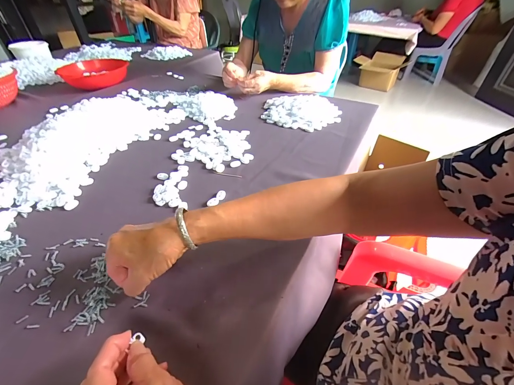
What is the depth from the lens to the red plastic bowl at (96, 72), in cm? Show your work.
Edges: (55, 73), (127, 73)
Physical size parallel to the image plane ≈ 26.5 cm
Apparent size = 127 - 55 = 72 px
Focal length ≈ 240 px
Depth = focal length · physical size / apparent size = 240 · 26.5 / 72 = 88.3 cm
